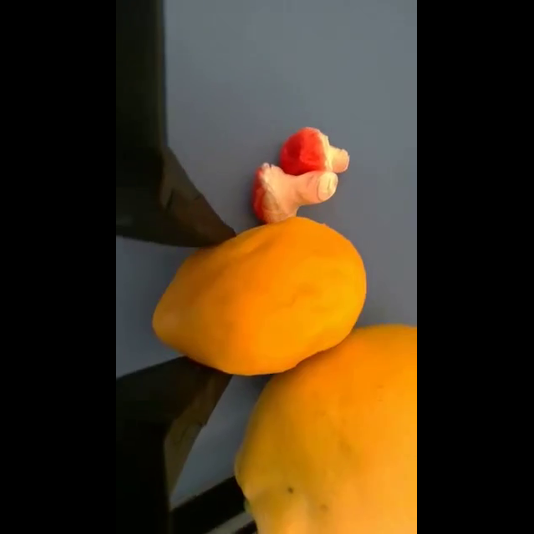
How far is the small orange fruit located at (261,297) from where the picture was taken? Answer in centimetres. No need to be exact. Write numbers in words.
eight centimetres
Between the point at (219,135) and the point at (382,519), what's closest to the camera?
the point at (382,519)
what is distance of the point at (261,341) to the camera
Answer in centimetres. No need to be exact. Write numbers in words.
eight centimetres
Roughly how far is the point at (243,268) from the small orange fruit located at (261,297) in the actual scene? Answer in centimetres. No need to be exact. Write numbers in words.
one centimetre
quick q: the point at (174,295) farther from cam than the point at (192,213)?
yes
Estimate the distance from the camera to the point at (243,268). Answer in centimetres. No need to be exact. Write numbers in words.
eight centimetres
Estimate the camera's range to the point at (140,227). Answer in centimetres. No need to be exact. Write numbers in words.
eight centimetres
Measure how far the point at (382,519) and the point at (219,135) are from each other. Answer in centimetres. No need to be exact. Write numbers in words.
fifteen centimetres
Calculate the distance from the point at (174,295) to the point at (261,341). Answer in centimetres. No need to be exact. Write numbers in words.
three centimetres
